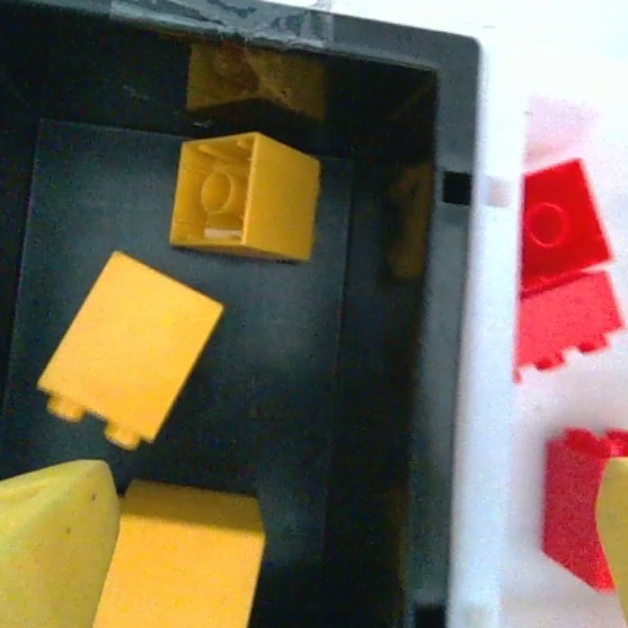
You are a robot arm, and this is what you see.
- Would the test x < width / 2 evaluate to true for the black plastic bin located at column 24, row 123?
- Yes.
- Which side of centre, left or right, is the only one the part of the black plastic bin located at column 24, row 123 is absent from?
- Right.
